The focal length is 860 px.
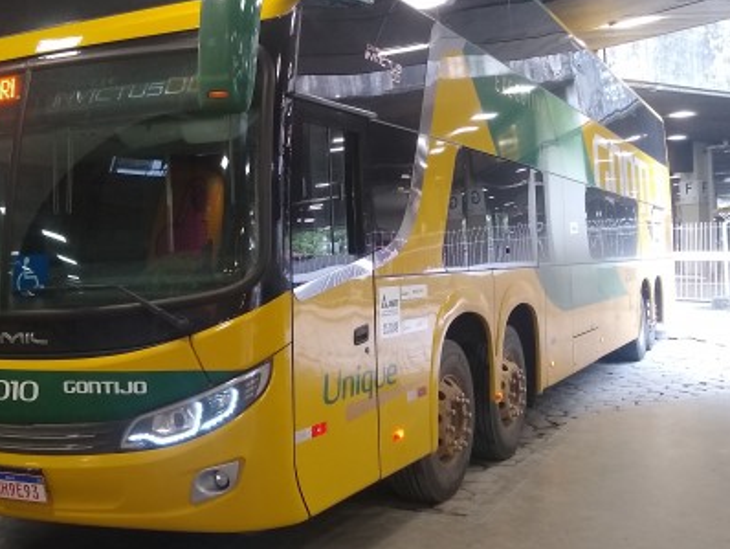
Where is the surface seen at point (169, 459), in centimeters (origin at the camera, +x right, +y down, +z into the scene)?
(-88, 83, 388)

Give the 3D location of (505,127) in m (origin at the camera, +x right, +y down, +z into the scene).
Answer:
(1.17, -1.23, 7.22)

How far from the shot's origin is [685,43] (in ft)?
73.0

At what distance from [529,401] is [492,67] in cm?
309

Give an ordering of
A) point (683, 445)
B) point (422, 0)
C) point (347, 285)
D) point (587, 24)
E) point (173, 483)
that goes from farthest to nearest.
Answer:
point (587, 24)
point (683, 445)
point (422, 0)
point (347, 285)
point (173, 483)

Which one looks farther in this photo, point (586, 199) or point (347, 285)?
point (586, 199)

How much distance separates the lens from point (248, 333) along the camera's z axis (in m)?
3.86

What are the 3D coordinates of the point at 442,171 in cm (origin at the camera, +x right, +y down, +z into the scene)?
(53, -71, 588)

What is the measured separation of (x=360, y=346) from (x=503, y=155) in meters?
2.96

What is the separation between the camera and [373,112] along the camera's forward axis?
495 centimetres

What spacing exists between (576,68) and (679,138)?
29.5m

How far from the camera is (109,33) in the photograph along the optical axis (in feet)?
13.6

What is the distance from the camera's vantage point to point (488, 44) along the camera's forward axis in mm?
7035

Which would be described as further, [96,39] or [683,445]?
[683,445]

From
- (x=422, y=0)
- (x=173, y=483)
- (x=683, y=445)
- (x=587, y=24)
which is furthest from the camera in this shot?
(x=587, y=24)

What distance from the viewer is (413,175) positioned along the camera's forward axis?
5.42 metres

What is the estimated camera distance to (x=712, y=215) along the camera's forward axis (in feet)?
127

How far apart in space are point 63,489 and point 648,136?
1299cm

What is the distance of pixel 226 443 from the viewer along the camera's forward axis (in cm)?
390

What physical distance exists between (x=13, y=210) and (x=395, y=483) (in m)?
3.19

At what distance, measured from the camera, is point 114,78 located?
13.5ft

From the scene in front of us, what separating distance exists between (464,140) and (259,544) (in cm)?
311

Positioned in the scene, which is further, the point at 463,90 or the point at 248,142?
the point at 463,90
